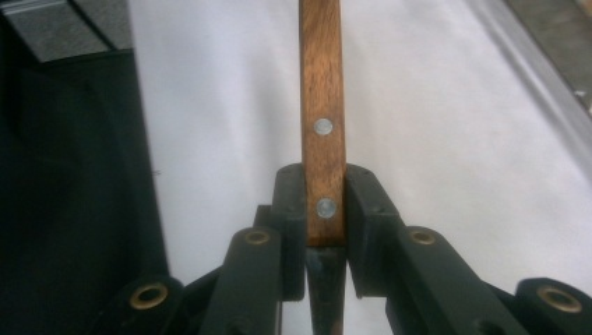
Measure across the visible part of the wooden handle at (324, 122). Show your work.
Real span: about 1.2 cm
Opposite edges: (301, 123), (342, 122)
Apparent span = sqrt((342 - 301)^2 + (123 - 122)^2) = 41 px
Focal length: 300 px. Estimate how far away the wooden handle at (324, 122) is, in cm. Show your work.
Depth = focal length * real span / apparent span = 300 * 1.2 / 41 = 8.8 cm
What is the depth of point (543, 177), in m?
0.16
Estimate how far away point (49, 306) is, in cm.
15.8
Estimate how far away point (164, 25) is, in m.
0.19
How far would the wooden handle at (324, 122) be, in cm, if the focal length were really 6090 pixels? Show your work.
Depth = focal length * real span / apparent span = 6090 * 1.2 / 41 = 178.2 cm
